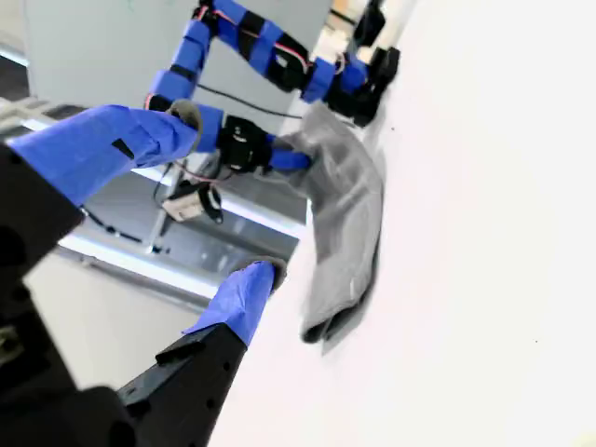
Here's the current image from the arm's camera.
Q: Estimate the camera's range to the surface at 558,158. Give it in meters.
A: 0.217 m.
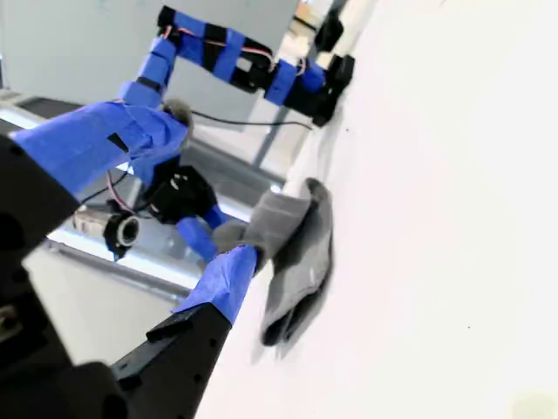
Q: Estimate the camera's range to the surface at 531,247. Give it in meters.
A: 0.175 m.
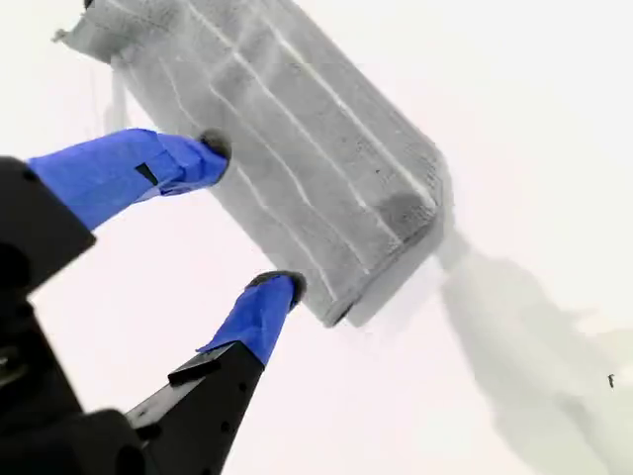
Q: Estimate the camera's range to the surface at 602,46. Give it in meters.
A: 0.160 m.
